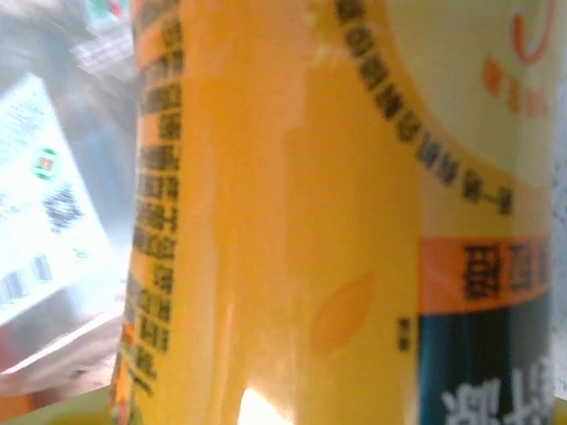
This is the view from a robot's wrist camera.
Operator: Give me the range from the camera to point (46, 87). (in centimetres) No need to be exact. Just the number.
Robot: 18
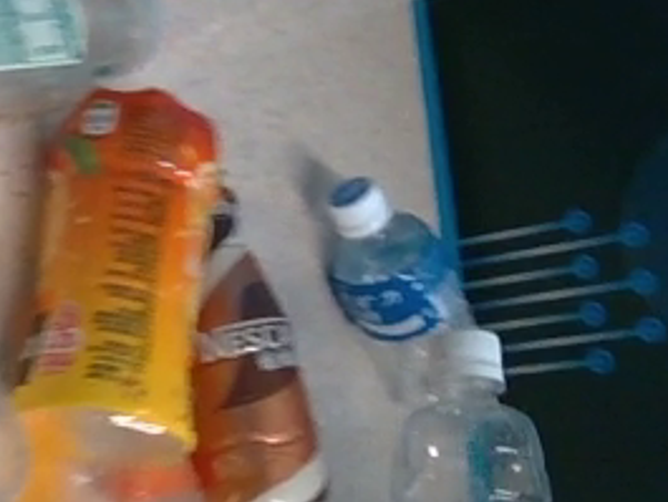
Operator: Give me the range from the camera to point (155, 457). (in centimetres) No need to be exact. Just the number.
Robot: 31
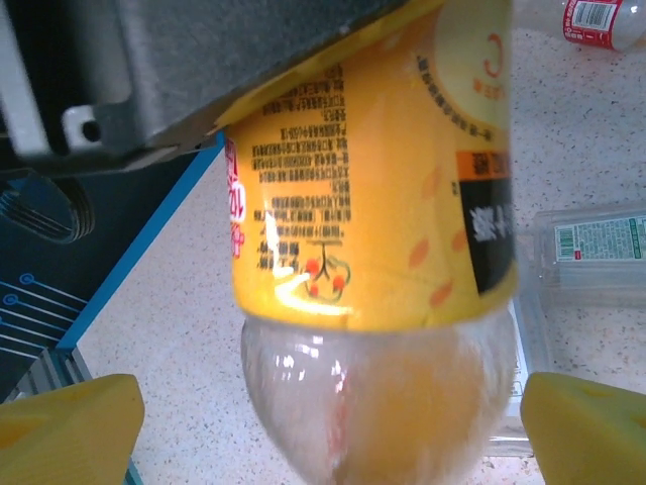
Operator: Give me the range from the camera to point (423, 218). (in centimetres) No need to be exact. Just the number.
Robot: 7
